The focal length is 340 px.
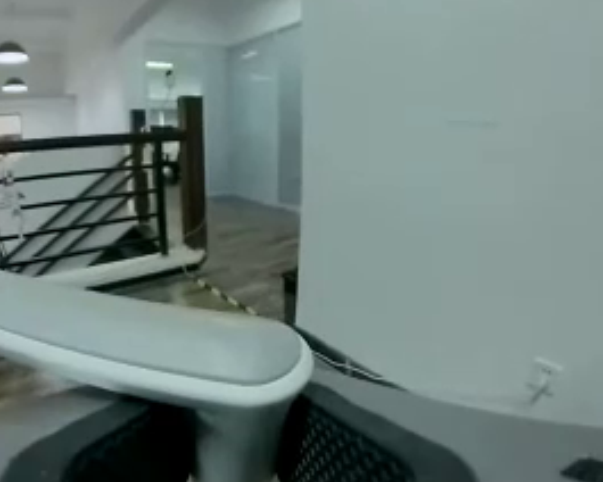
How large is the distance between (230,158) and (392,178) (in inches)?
170.56

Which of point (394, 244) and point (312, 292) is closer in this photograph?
point (394, 244)

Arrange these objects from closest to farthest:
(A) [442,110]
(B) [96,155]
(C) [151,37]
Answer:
(A) [442,110] < (B) [96,155] < (C) [151,37]

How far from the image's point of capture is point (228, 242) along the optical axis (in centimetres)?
309.0

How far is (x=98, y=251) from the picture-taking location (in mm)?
2158

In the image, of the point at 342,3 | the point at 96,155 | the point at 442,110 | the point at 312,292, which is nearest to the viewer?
the point at 442,110

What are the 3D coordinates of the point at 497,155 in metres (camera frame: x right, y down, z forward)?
(0.550, -0.223, 0.910)

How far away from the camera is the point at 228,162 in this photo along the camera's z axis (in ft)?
16.90

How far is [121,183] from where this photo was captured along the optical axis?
221.5cm

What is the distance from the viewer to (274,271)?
8.215 feet

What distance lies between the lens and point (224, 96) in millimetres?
4819

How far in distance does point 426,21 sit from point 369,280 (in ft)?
2.98

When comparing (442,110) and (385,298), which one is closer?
(442,110)

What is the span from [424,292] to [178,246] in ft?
6.34

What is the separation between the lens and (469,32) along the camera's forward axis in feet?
2.83

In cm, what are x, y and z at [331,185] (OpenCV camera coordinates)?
(12.1, -22.0, 137.1)

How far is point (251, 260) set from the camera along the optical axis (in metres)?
2.72

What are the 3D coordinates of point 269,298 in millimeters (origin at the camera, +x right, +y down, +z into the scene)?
(-189, 359, 2112)

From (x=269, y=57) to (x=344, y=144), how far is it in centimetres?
358.4

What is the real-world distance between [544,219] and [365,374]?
2.871ft

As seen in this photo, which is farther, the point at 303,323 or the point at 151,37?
the point at 151,37

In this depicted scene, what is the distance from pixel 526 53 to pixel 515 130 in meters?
0.20

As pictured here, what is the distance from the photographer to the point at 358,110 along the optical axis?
1.20 meters
